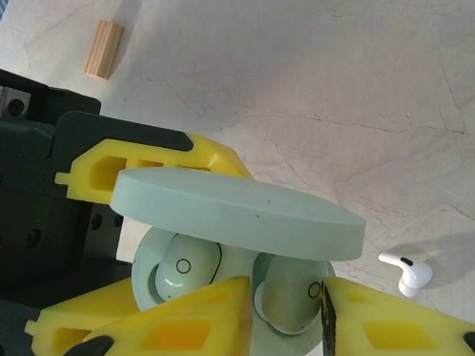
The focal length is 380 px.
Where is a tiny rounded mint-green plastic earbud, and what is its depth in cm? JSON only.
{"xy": [187, 267], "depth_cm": 9.9}
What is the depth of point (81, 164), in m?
0.110
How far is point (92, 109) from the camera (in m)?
0.154
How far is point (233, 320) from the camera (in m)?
0.068
